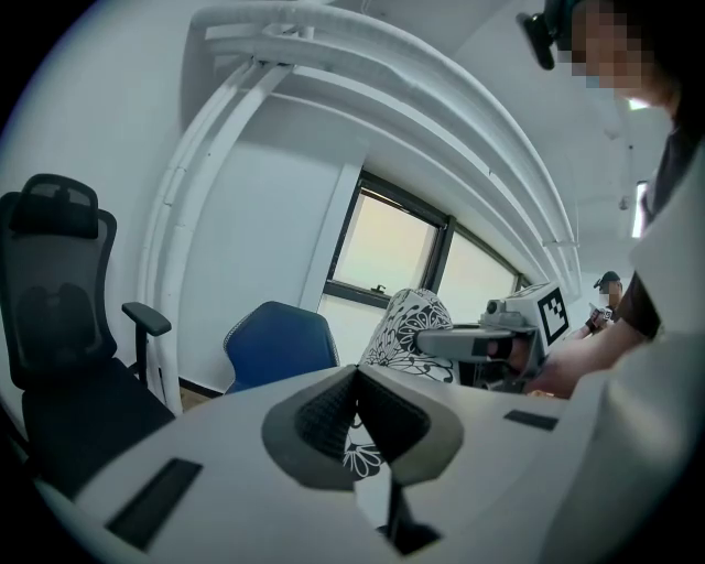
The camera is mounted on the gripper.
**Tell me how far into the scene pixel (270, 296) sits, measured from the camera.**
Estimated at 75.6 centimeters.

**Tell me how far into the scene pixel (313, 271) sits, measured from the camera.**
Estimated at 78.1 centimeters.

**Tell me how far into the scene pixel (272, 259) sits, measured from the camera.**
Estimated at 74.0 centimeters.

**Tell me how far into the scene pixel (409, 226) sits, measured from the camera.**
Estimated at 125.0 centimeters.

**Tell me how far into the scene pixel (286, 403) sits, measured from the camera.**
Estimated at 6.1 centimeters.

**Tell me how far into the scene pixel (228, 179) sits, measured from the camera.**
Estimated at 62.6 centimeters.

